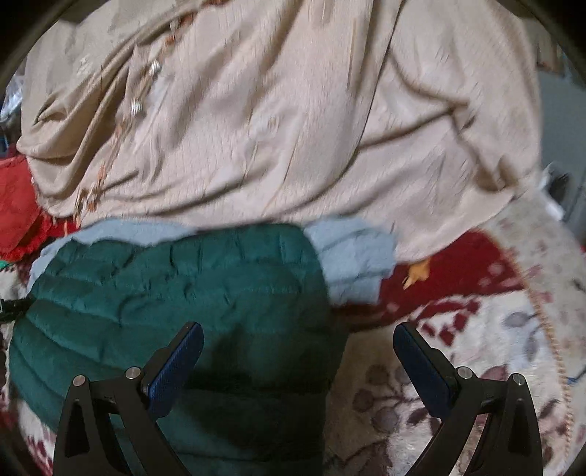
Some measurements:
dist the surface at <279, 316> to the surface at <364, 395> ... 4.6 inches.
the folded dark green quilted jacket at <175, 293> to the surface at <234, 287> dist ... 2.4 inches.
